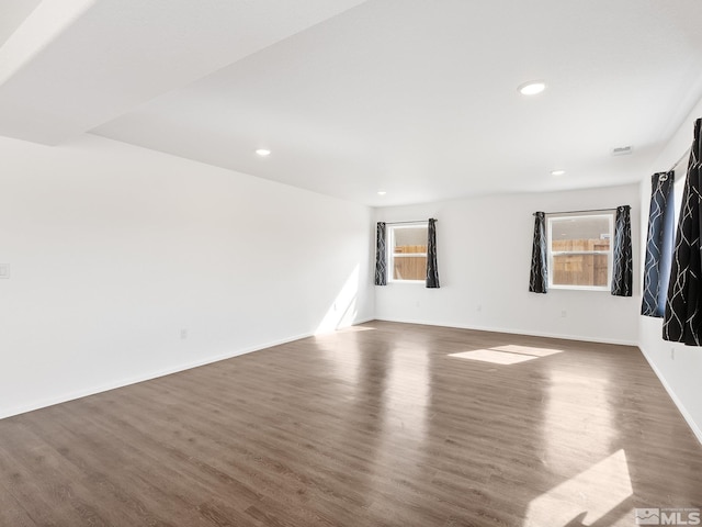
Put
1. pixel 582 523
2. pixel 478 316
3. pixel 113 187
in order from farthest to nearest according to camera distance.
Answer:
pixel 478 316 → pixel 113 187 → pixel 582 523

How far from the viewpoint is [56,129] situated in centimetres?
276

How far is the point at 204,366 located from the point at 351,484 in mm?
2906

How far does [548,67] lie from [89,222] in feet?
12.9

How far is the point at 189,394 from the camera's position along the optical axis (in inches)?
135

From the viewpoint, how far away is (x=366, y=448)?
245 centimetres

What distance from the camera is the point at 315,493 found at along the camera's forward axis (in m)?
1.98

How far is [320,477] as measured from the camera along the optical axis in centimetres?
212

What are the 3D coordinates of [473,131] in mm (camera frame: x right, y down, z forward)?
(1078, -1165, 3246)

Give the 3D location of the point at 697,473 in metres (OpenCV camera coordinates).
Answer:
(2.03, 1.23, 2.16)

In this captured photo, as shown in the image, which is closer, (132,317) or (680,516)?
(680,516)

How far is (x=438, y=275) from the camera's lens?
7168 mm

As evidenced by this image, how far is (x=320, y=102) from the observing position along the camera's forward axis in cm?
272

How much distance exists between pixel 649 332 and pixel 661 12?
4108mm

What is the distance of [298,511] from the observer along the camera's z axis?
6.03ft

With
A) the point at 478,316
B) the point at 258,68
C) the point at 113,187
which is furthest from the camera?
the point at 478,316

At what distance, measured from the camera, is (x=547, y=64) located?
216 centimetres

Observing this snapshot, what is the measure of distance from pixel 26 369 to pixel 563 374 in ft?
17.0

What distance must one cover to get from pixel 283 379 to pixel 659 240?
3.79m

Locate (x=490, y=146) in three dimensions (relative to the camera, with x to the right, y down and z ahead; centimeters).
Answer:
(140, -117, 368)

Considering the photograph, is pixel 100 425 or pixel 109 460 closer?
pixel 109 460

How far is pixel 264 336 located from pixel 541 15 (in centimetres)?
469
